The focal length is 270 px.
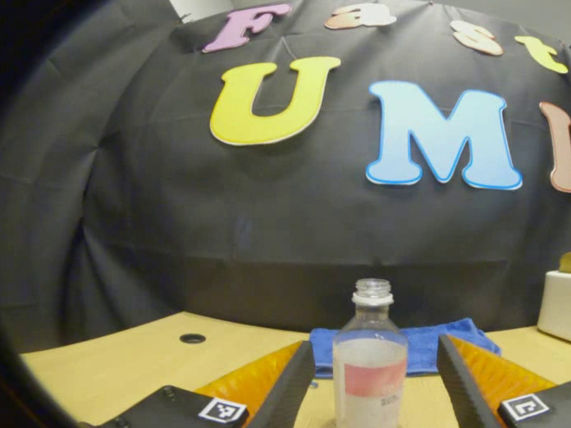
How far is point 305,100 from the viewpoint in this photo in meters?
0.64

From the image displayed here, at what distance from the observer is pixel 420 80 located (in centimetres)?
57.3

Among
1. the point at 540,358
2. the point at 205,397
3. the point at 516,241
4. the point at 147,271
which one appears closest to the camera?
the point at 205,397

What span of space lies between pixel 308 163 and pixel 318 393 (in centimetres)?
53.3

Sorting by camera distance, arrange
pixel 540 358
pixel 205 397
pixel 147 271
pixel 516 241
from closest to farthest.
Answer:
pixel 205 397 < pixel 540 358 < pixel 516 241 < pixel 147 271

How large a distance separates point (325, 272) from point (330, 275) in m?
0.01

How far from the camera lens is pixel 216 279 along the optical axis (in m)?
0.64

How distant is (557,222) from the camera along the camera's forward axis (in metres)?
0.41

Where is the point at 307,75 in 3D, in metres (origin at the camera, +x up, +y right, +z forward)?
(0.447, 0.030, 0.659)

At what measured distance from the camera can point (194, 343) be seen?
475 millimetres

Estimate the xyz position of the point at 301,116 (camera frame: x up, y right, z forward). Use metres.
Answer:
(0.283, 0.026, 0.632)

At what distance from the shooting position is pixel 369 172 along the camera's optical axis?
0.56m

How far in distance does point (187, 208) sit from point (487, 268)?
2.543ft

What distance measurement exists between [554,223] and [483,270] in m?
0.28

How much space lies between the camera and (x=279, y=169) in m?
0.62

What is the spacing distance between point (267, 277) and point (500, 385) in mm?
565

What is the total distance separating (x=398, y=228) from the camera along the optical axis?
53.0 centimetres

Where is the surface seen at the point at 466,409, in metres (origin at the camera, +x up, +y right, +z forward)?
(-0.086, 0.060, 0.054)

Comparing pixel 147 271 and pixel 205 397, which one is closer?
pixel 205 397

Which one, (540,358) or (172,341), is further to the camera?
(172,341)

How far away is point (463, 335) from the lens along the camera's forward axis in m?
0.40

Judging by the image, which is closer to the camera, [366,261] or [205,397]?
[205,397]

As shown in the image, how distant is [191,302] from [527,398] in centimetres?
73.4
